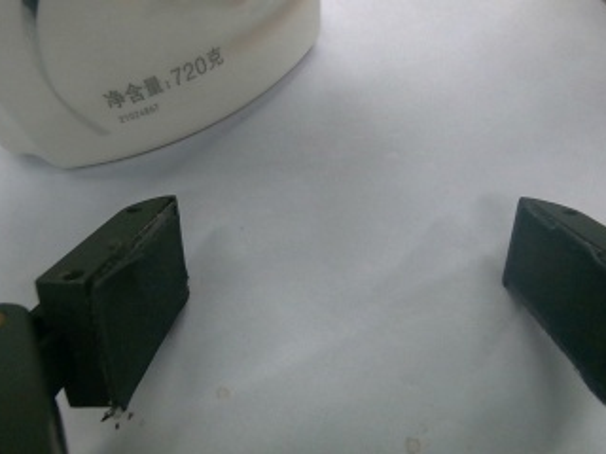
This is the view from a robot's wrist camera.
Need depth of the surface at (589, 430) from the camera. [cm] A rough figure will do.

Somewhere near 8 centimetres.

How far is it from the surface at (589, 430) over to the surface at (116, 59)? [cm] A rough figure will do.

I'd say 13 centimetres.

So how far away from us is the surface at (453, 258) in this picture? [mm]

104 millimetres.

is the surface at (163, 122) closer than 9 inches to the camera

Yes.

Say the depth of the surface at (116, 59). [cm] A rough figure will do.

Approximately 9 centimetres.

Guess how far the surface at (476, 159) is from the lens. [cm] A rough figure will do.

That's 12 centimetres.

